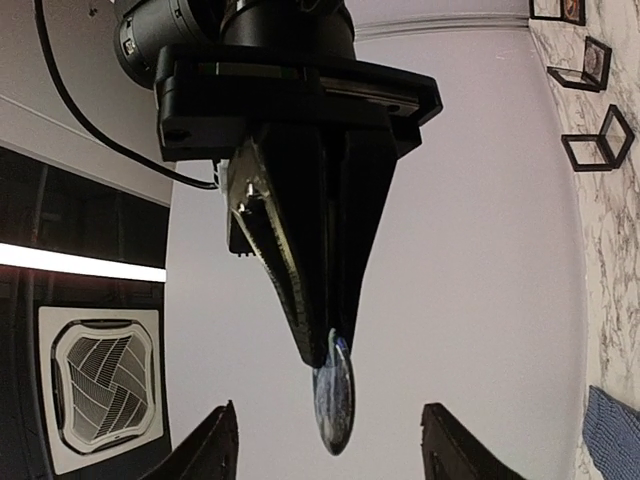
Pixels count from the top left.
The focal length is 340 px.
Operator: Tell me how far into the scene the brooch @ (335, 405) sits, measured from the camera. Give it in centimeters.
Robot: 9.7 cm
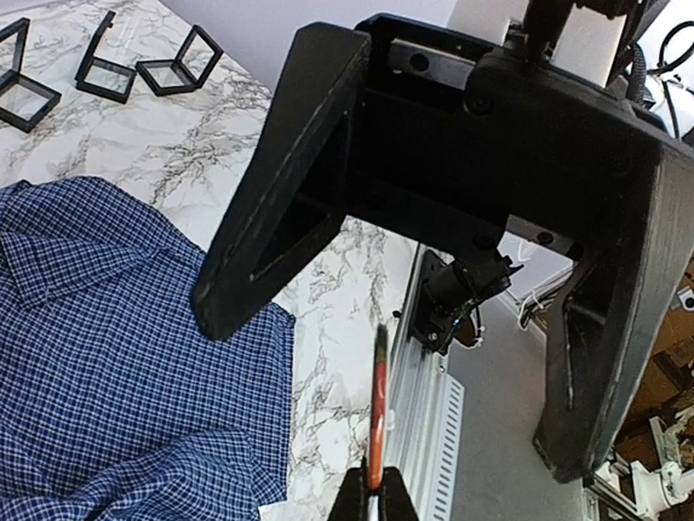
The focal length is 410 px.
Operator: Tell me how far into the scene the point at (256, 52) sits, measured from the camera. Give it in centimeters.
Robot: 66.7 cm
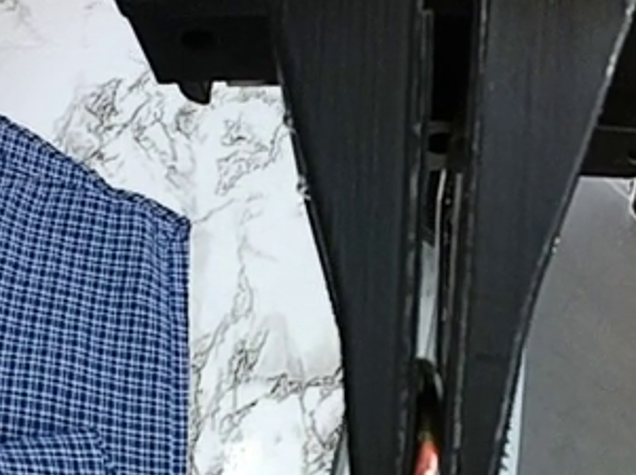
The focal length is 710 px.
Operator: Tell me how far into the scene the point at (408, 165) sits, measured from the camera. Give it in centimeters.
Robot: 7.8 cm
